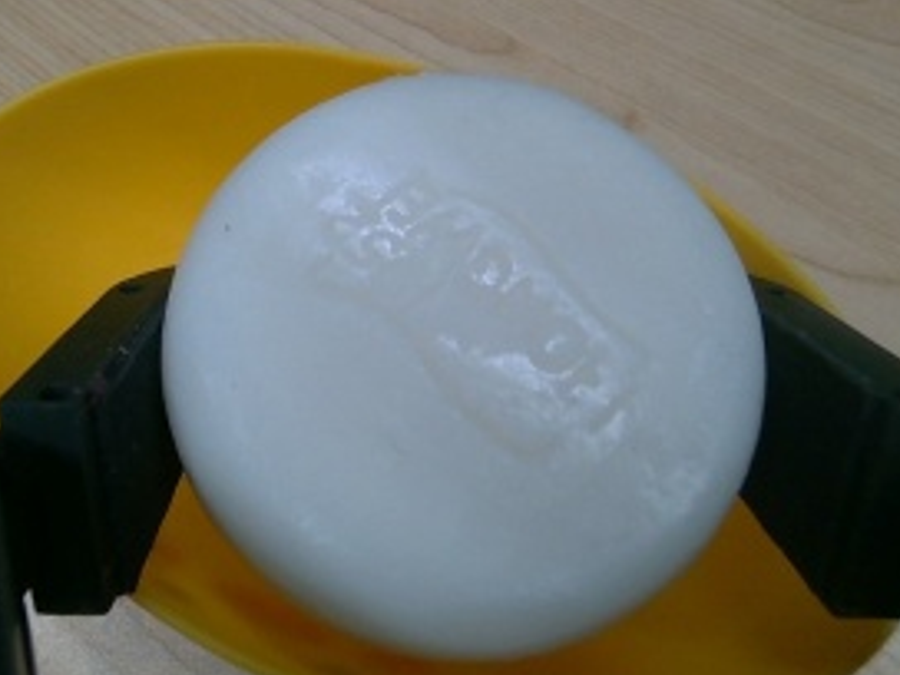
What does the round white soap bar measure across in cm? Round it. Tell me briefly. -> Best guess: 6 cm.
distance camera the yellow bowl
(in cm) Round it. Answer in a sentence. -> The yellow bowl sits about 11 cm away.
